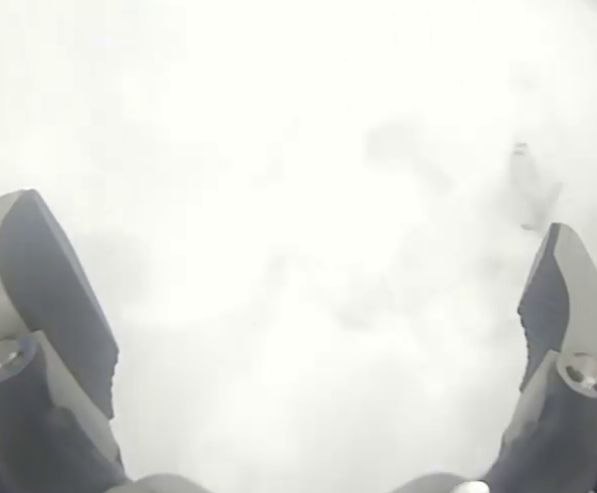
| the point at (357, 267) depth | 36 centimetres. |
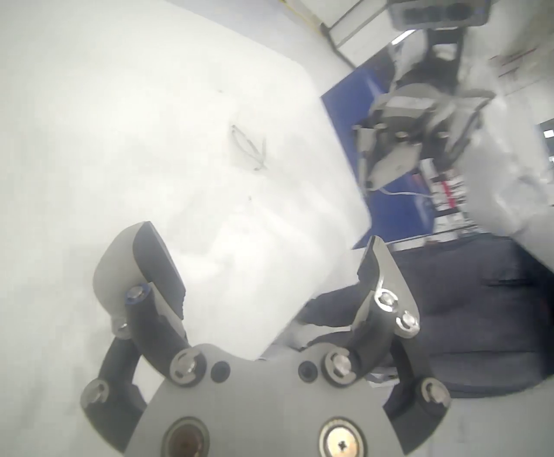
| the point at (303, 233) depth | 42 centimetres. |
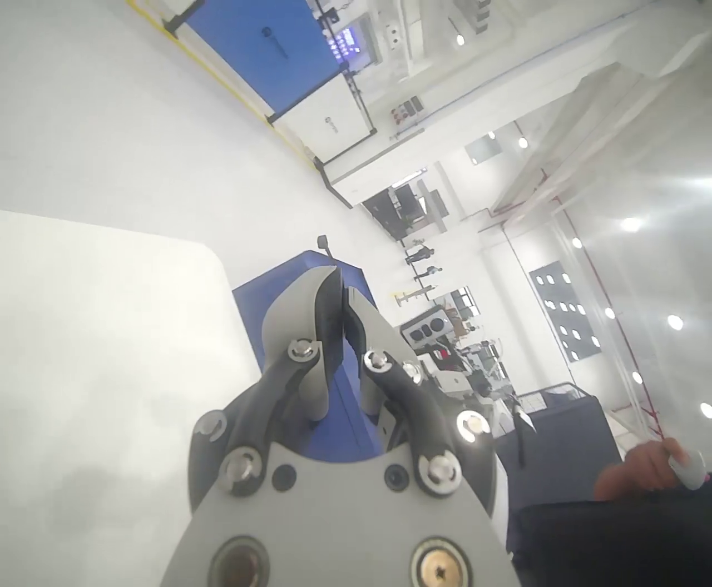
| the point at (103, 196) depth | 106 centimetres. |
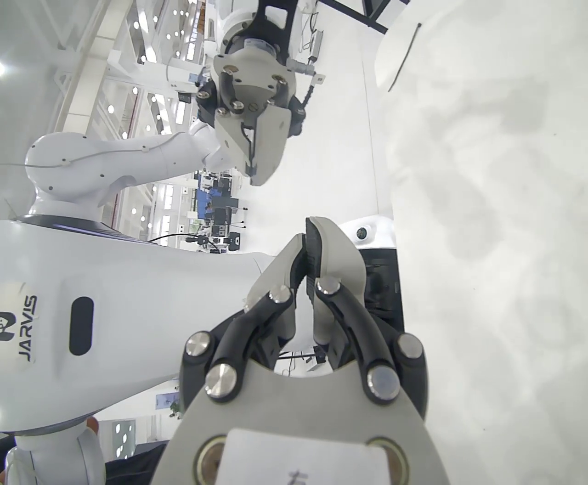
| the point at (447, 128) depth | 26 centimetres. |
